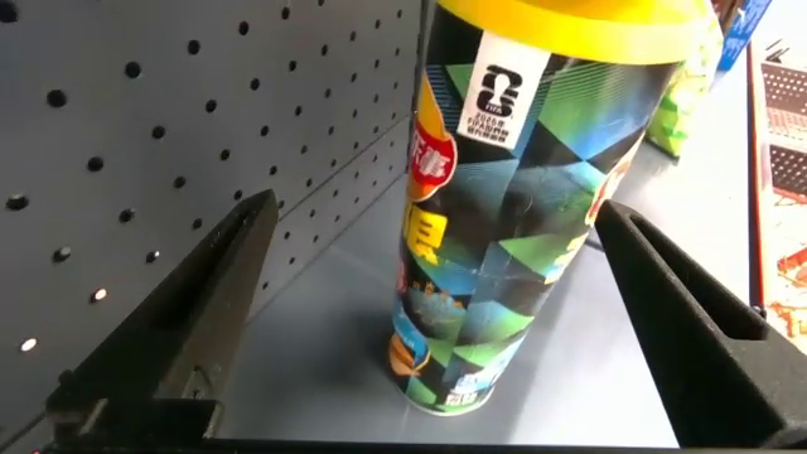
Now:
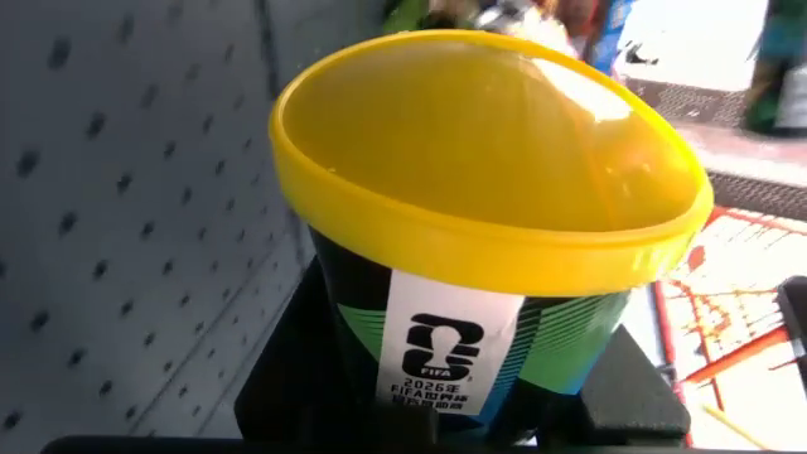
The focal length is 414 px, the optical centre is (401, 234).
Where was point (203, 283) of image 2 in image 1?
[347, 120]
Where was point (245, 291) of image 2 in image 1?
[369, 150]
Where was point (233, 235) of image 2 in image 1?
[373, 90]
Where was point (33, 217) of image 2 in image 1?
out of view
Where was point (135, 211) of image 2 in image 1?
[324, 24]
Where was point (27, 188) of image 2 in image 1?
out of view
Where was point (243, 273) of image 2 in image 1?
[372, 132]
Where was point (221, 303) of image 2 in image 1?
[352, 149]
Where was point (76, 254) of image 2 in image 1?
[288, 36]
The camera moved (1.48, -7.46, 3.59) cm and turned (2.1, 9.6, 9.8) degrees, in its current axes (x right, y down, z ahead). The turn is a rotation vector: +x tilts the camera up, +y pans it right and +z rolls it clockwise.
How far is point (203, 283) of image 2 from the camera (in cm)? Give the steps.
Match in image 1: (347, 120)
Lens distortion: small
Without the rotation = (347, 120) rotated by (-2.1, -9.6, -9.8) degrees = (257, 149)
Shift in y = 149 - 283 = -134 px
Pixels from centre = 149 - 234 = -85 px
Depth = (focal length · move down - pixels from centre · move ahead) / shift = (414 · (-7.46) - (-85) · 3.59) / (-134) = (-3088.44 - (-305.15)) / (-134) = -2783.29 / (-134) = 20.8 cm
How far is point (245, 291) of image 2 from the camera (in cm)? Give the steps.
Match in image 1: (369, 150)
Lens distortion: small
Without the rotation = (369, 150) rotated by (-2.1, -9.6, -9.8) degrees = (285, 176)
Shift in y = 176 - 291 = -115 px
Pixels from centre = 176 - 234 = -58 px
Depth = (focal length · move down - pixels from centre · move ahead) / shift = (414 · (-7.46) - (-58) · 3.59) / (-115) = (-3088.44 - (-208.22)) / (-115) = -2880.22 / (-115) = 25.0 cm
